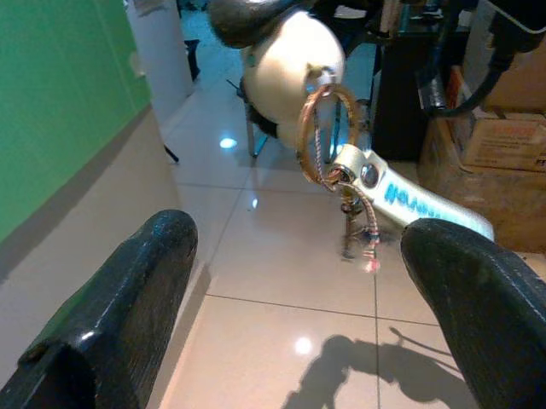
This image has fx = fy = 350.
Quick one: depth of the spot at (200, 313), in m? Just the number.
0.998
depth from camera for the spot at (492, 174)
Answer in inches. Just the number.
35.9
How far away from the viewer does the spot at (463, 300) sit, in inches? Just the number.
3.0
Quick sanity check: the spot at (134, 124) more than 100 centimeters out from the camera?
No.
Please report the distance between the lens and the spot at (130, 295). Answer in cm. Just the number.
6.3
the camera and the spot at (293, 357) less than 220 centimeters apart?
Yes.
